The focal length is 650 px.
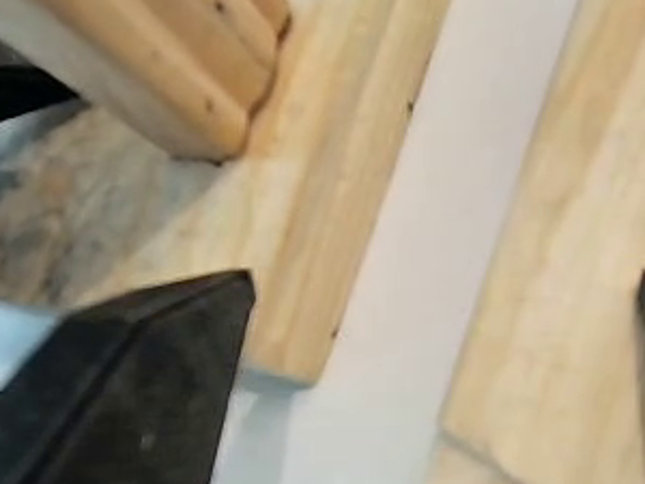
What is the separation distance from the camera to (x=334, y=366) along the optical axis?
0.397 feet

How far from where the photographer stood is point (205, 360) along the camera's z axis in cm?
8.8

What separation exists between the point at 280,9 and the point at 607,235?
0.080 m

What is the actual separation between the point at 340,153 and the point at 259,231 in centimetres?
2.1

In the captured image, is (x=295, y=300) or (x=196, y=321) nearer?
(x=196, y=321)

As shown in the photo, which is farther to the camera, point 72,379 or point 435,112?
point 435,112

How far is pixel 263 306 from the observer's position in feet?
0.396

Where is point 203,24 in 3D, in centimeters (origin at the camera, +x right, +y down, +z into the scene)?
(-2.0, -3.7, 11.8)

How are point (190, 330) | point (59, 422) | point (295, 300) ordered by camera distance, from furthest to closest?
point (295, 300) > point (190, 330) > point (59, 422)

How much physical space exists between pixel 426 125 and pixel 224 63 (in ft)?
0.132

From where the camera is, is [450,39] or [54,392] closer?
[54,392]

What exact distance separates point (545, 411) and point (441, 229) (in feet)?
0.138

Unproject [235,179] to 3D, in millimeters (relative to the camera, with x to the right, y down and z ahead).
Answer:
(-16, -12, 131)

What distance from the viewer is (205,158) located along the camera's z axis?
13.4 centimetres

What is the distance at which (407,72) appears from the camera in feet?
0.439

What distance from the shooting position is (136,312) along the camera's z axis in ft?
0.251

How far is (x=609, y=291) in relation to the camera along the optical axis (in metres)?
0.093

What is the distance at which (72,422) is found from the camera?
0.062m

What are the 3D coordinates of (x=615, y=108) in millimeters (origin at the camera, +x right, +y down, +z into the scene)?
(49, -22, 104)

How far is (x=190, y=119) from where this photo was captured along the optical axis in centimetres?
12.2

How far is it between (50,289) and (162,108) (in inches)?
1.93

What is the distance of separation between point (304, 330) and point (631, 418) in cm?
5.8

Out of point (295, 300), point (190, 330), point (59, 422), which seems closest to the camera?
point (59, 422)
